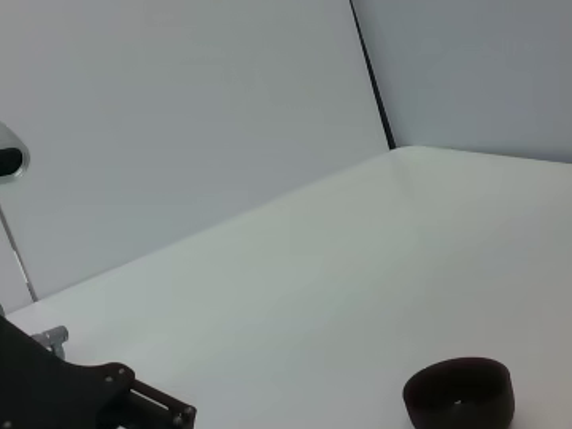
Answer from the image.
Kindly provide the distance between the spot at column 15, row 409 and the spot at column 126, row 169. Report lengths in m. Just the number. 0.484
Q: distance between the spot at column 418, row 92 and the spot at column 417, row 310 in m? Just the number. 0.393
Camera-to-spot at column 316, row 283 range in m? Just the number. 0.727
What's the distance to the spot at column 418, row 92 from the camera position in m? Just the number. 0.973
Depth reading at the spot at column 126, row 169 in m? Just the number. 0.910
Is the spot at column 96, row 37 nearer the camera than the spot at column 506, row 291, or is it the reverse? spot at column 506, row 291
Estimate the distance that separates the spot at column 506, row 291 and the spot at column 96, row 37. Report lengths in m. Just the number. 0.459
